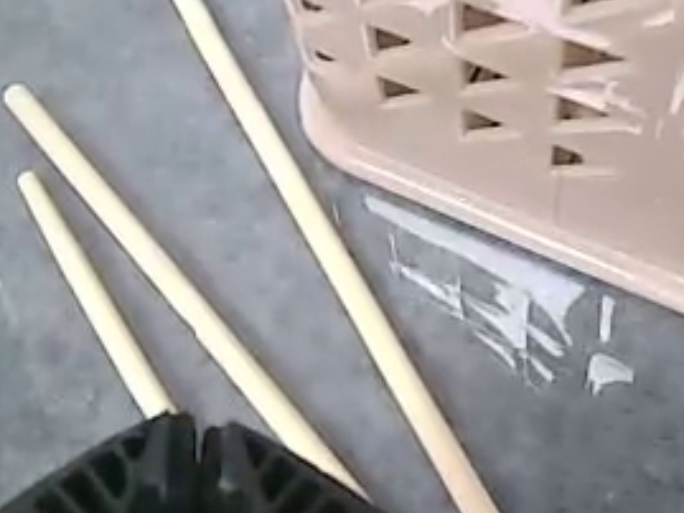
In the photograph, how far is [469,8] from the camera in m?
0.159

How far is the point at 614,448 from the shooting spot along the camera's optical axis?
20.1cm

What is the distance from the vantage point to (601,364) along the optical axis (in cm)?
20.7

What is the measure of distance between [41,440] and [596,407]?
0.334 feet

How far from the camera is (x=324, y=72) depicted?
0.201 metres

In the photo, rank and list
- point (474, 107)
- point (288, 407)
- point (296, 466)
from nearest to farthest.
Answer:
point (296, 466) < point (474, 107) < point (288, 407)

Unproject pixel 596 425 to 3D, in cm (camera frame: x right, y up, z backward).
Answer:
(4.4, -3.0, -20.3)

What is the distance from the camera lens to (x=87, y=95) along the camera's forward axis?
9.49 inches

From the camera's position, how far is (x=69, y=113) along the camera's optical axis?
24.0 centimetres

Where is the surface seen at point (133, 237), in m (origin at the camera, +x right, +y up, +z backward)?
(-0.041, 0.004, -0.224)

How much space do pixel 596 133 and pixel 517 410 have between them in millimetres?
58

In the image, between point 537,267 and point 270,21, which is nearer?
point 537,267

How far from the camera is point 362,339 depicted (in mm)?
212

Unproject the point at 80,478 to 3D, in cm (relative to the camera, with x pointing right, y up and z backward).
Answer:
(-2.7, -2.3, -11.6)

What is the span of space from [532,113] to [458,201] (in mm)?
40

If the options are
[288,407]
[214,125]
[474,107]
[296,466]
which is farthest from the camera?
[214,125]

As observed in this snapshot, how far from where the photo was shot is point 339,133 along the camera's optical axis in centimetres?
22.2

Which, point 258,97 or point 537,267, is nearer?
point 537,267

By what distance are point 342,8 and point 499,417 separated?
7.8cm

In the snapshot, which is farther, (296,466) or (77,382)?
(77,382)

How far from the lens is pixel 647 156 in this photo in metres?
0.170

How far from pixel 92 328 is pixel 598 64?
0.112 meters

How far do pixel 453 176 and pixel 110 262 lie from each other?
0.229 feet
